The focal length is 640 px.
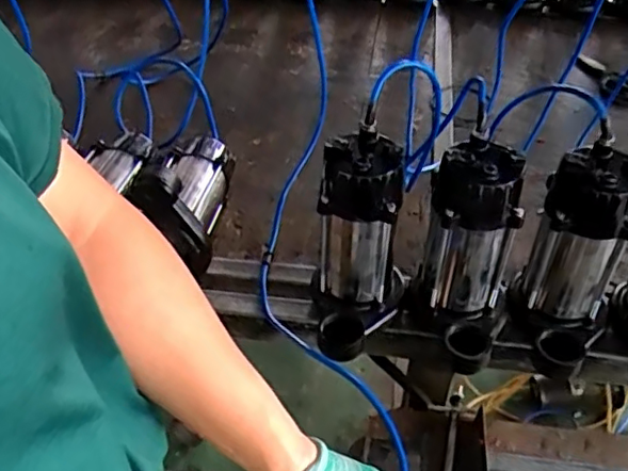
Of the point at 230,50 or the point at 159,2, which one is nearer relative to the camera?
the point at 230,50

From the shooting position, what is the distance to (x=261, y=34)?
54.08 inches

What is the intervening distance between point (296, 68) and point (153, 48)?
0.34 m

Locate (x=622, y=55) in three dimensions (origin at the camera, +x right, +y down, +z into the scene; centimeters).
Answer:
(62.3, -36.3, 128.8)

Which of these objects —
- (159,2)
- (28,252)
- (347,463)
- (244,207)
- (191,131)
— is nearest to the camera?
(28,252)

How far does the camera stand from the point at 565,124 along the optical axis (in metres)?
1.19

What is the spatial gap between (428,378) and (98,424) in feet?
1.90

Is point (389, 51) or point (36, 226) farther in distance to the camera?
point (389, 51)

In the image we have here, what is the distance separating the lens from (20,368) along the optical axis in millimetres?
274

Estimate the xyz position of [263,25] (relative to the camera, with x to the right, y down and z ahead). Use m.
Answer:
(-0.110, -0.463, 1.402)

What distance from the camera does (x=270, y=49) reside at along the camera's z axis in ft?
4.39

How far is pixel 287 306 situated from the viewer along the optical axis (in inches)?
33.22

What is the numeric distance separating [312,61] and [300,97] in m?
0.13

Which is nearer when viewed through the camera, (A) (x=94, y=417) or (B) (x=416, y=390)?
(A) (x=94, y=417)

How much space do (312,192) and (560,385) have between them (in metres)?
0.97

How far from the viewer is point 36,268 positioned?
0.28 meters

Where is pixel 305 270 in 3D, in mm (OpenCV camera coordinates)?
(-12, 47, 868)

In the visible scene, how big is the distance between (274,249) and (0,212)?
648 mm

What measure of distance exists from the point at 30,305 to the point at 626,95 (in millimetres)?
1242

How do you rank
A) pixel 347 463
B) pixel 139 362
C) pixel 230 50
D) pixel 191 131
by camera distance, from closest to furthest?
pixel 139 362, pixel 347 463, pixel 191 131, pixel 230 50

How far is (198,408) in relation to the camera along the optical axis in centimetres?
47.1

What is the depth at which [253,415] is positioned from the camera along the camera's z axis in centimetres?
46.8

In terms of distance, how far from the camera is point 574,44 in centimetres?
143.9
